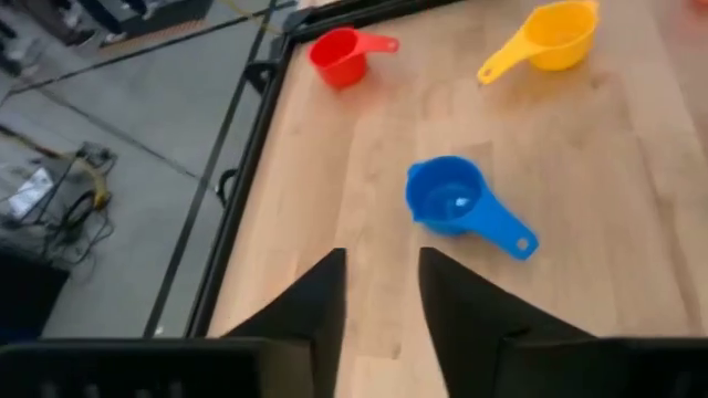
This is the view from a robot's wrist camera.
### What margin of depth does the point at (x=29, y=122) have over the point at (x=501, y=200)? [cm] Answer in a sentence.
The range offset of the point at (x=29, y=122) beyond the point at (x=501, y=200) is 285.2cm.

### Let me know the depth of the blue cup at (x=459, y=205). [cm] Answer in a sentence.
The blue cup at (x=459, y=205) is at a depth of 39.2cm.

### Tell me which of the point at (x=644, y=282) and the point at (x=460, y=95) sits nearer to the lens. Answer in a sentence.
For the point at (x=644, y=282) versus the point at (x=460, y=95), closer to the camera is the point at (x=644, y=282).

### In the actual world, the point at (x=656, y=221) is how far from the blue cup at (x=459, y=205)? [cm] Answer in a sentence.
As the crow flies, the point at (x=656, y=221) to the blue cup at (x=459, y=205) is 17.3cm.

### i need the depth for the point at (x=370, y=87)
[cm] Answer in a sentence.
The z-distance from the camera to the point at (x=370, y=87) is 54.1cm.

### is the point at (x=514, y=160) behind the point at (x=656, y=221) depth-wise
yes

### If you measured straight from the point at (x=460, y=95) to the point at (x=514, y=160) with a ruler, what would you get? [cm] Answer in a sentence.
The point at (x=460, y=95) and the point at (x=514, y=160) are 12.5cm apart.

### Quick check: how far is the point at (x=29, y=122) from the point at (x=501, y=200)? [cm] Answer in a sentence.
The Euclidean distance from the point at (x=29, y=122) to the point at (x=501, y=200) measures 430.7cm.

